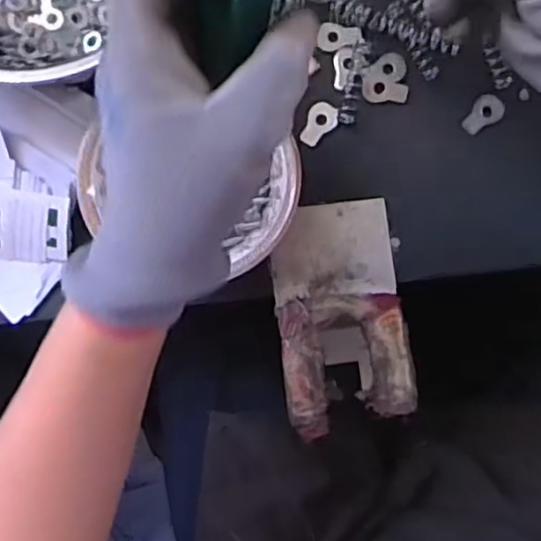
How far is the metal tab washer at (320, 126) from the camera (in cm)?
42.4
